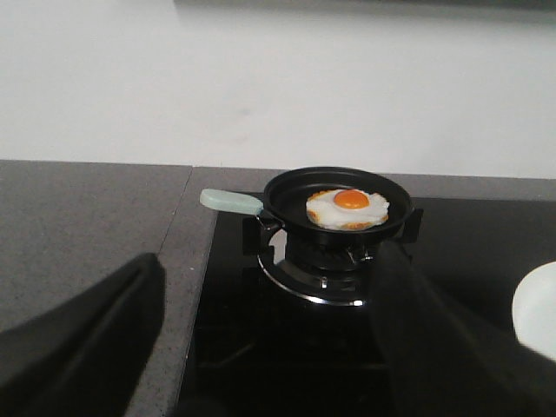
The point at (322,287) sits 45 cm from the camera.
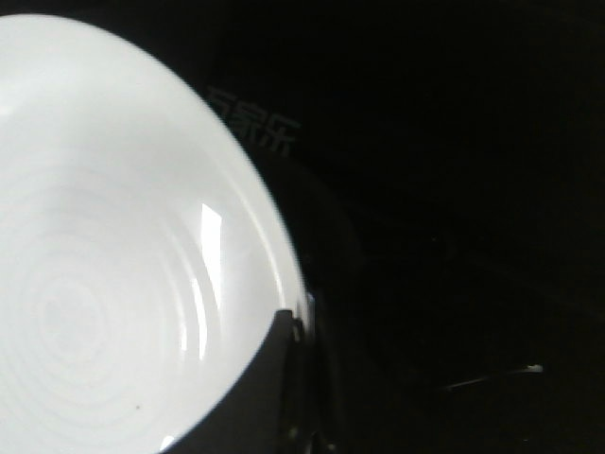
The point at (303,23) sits 19 cm from the camera.
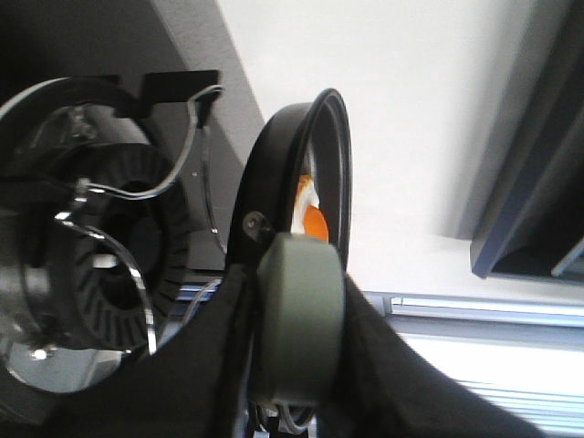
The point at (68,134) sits 23 cm from the camera.
